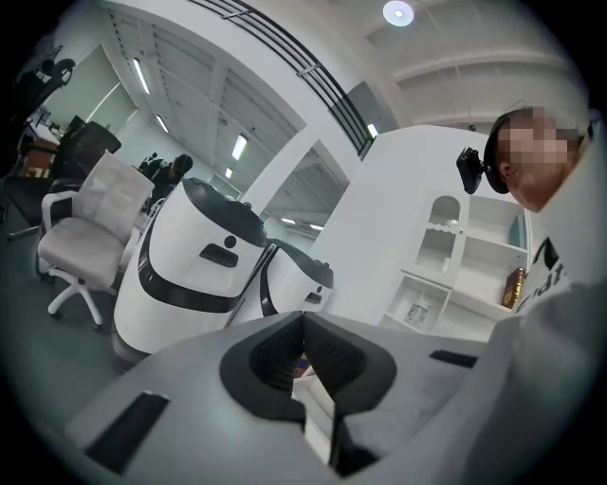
Q1. Could you estimate how far the spot at pixel column 384, row 152 is from the camera?
A1. I'd estimate 1.80 m.

Q2. How far is it from the spot at pixel column 384, row 152 over to the spot at pixel column 288, row 200?
A2. Estimated: 3.45 m.

Q3. How far from the spot at pixel column 264, row 117 is the spot at pixel column 354, row 173?
A3. Just about 1.73 m.

Q4. How far into the scene is the spot at pixel column 354, row 173, counting from the camera?
A4. 1.99 m.

Q5. From where this photo was taken, how far away is the spot at pixel column 264, row 117?
A5. Roughly 1.85 m.

Q6. Distance of the spot at pixel column 372, row 282 from the lens?
A6. About 1.06 m from the camera.

Q7. Give the 3D distance separating the spot at pixel column 210, row 173 and the spot at pixel column 238, row 192.
A7. It's about 1.46 m.

Q8. Find the depth of the spot at pixel column 288, row 200.
A8. Estimated at 4.78 m.

